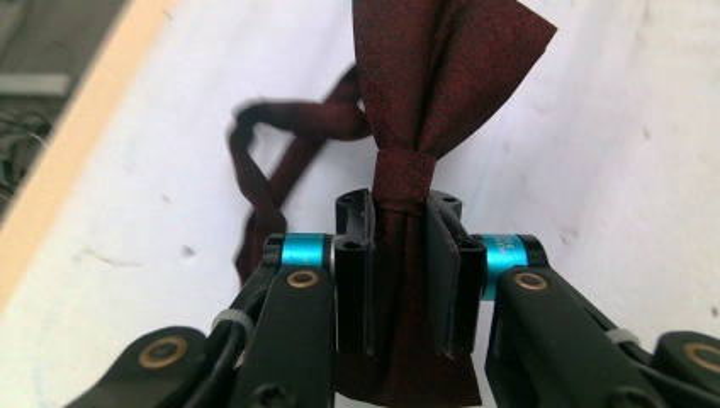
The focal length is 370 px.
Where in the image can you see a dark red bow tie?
(442, 77)

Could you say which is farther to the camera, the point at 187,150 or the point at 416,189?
the point at 187,150

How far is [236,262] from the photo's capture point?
164mm

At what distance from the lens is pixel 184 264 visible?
17.5 cm

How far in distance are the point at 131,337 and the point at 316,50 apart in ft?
0.543

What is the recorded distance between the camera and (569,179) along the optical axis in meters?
0.139

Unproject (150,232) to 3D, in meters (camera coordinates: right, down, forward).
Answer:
(-0.106, 0.014, 0.186)

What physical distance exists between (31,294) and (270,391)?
226 millimetres

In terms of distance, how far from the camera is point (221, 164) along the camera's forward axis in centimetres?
18.4

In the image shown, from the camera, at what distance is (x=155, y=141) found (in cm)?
20.0

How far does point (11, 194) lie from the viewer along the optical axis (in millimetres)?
1152

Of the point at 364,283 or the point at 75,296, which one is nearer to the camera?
the point at 364,283

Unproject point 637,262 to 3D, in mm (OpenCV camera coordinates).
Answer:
(96, 20, 126)

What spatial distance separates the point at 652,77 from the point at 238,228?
18.2 cm

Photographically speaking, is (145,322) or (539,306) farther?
(145,322)

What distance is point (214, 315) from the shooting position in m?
0.164

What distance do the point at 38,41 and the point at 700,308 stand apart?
1.882 m

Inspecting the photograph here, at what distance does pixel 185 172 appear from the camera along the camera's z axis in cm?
18.9
